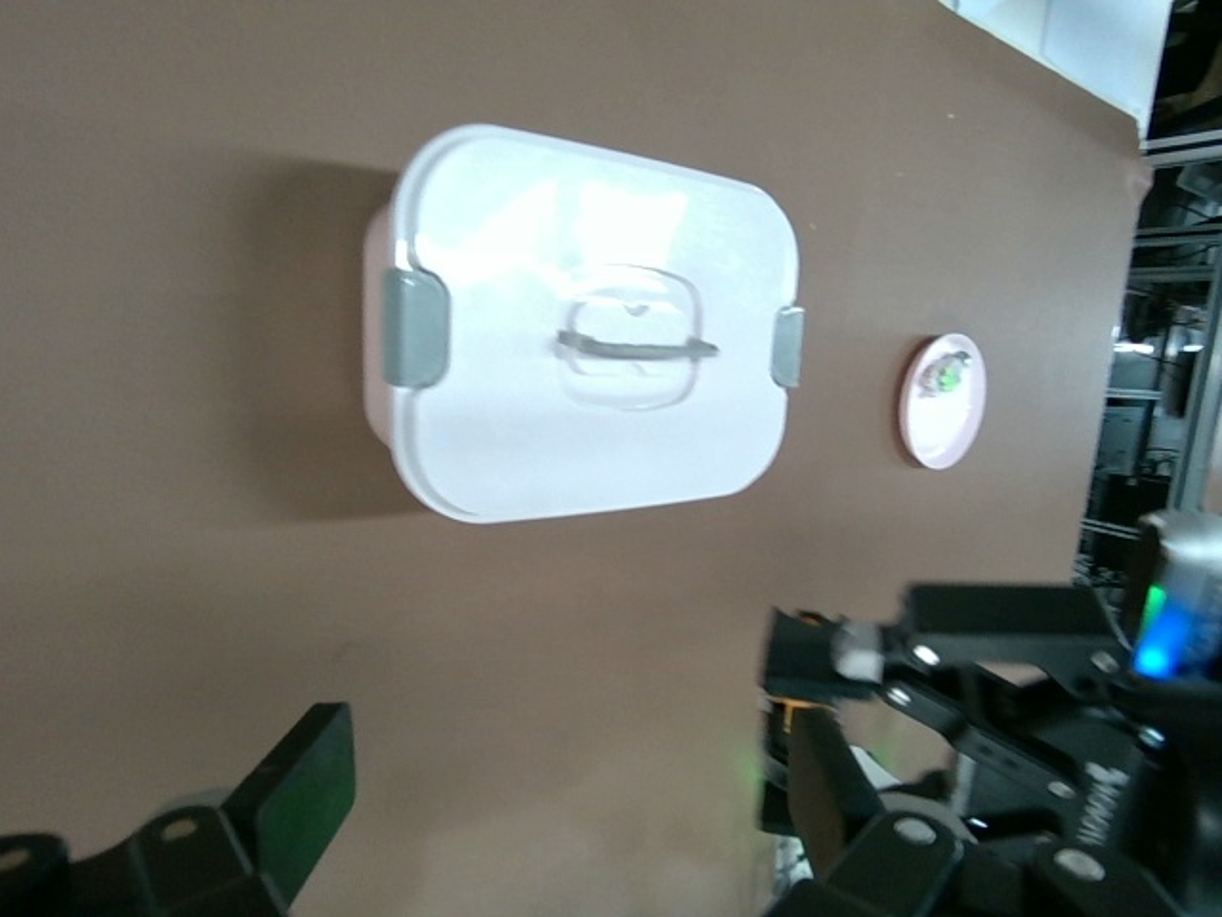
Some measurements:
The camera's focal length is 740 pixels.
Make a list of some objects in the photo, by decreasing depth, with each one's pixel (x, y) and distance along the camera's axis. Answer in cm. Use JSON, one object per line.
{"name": "small white round dish", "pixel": [944, 388], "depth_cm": 98.6}
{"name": "white plastic storage box", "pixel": [554, 327], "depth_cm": 46.5}

